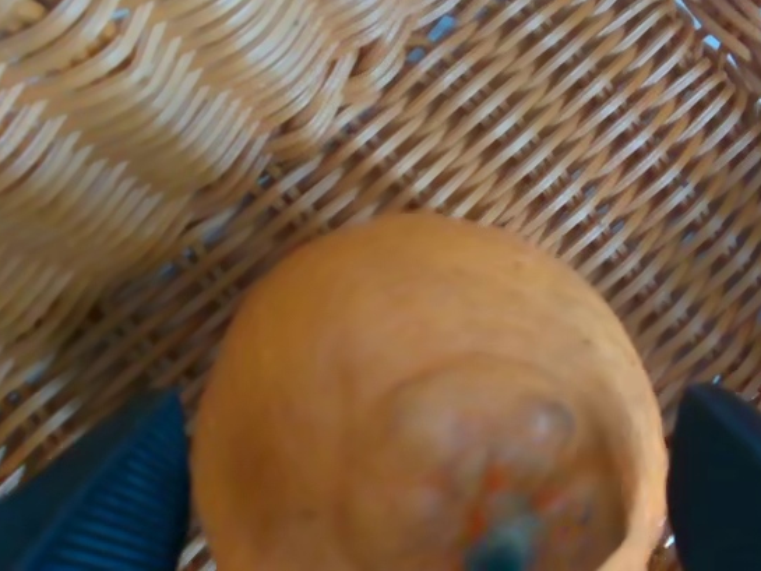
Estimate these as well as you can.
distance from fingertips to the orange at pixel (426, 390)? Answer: 2.0 centimeters
